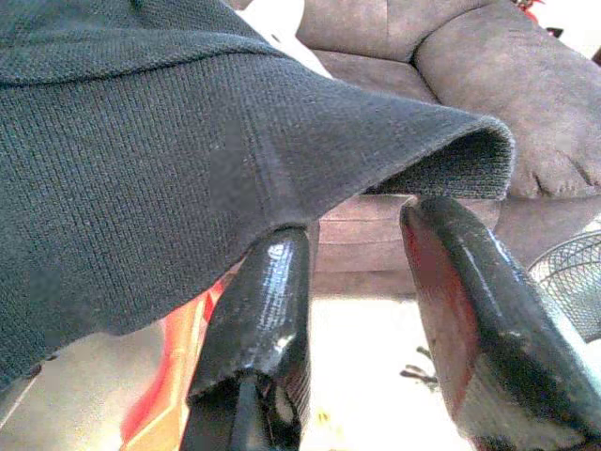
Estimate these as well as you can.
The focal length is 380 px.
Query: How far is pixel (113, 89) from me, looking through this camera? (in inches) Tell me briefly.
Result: The depth of pixel (113, 89) is 3.8 in.
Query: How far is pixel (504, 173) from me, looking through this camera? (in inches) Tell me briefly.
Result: The depth of pixel (504, 173) is 3.4 in.
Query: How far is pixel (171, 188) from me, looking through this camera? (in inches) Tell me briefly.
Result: The depth of pixel (171, 188) is 3.9 in.
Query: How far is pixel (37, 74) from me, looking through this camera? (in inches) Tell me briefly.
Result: The depth of pixel (37, 74) is 3.6 in.
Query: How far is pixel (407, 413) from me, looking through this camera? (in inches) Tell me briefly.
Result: The depth of pixel (407, 413) is 32.4 in.
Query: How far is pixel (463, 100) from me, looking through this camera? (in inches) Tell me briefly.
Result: The depth of pixel (463, 100) is 30.7 in.
